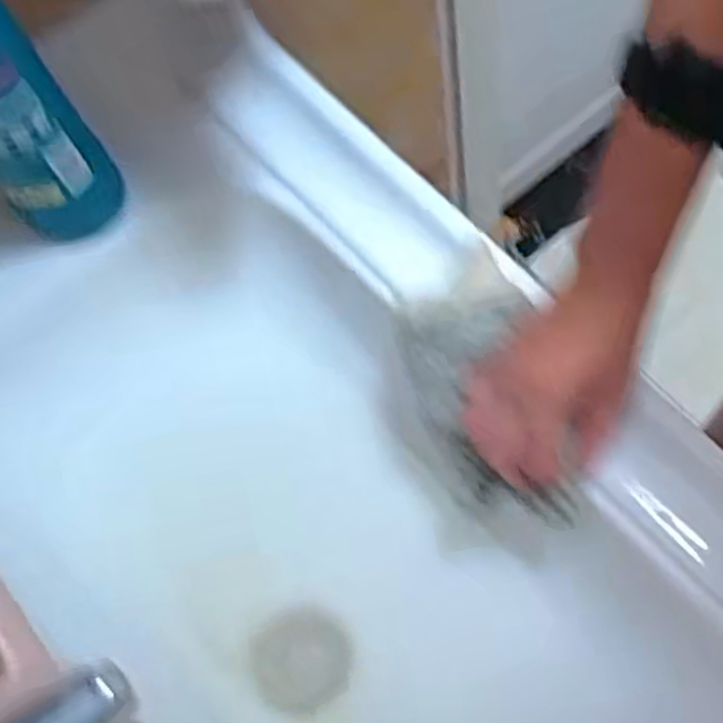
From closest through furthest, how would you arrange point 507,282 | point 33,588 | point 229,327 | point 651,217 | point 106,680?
point 106,680 < point 651,217 < point 507,282 < point 33,588 < point 229,327

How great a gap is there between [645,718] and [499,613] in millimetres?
130

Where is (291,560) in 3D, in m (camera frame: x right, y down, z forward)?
(-0.052, 0.152, 0.616)

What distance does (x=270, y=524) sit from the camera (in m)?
0.628

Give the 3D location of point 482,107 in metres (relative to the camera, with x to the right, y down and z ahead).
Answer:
(0.203, -0.409, 1.360)

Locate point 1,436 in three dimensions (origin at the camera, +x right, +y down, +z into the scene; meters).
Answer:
(-0.244, 0.056, 0.606)

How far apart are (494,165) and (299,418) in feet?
3.034

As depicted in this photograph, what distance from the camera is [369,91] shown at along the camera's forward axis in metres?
0.819

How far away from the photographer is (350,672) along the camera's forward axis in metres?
0.568

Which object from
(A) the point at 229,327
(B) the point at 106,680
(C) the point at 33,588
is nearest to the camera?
(B) the point at 106,680

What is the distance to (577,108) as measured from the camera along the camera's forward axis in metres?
1.432

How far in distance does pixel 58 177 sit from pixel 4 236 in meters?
0.097

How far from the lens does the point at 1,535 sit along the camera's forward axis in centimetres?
59.0

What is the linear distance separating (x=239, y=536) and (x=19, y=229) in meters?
0.257

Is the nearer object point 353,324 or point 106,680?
point 106,680

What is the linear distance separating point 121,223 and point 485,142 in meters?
0.918

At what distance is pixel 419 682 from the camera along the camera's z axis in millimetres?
557

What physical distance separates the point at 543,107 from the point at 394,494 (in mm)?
980

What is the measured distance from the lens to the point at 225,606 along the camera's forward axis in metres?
0.597

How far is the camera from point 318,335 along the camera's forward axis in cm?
65.3

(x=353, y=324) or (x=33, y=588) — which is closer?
(x=33, y=588)

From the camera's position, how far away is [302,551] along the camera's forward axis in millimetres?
620
